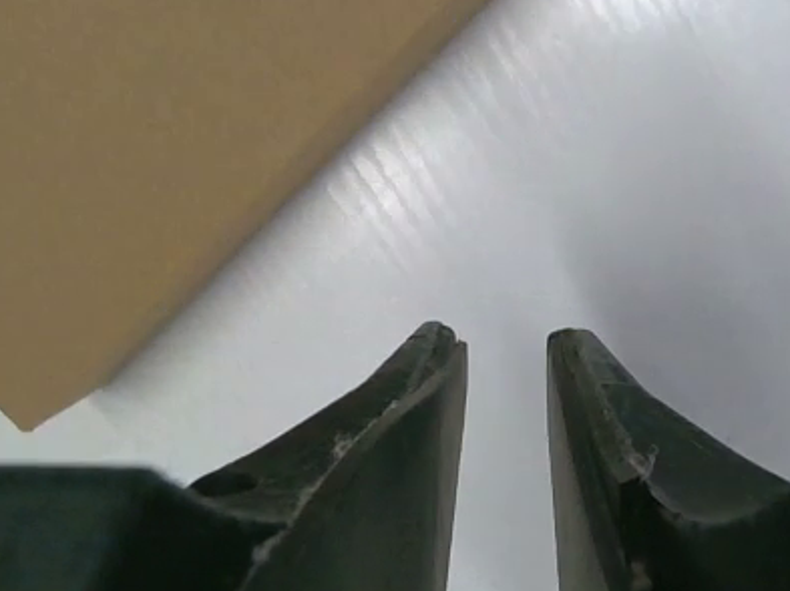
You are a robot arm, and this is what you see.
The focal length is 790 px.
The box @ (179, 27) sits ten centimetres from the gripper's fingertips.
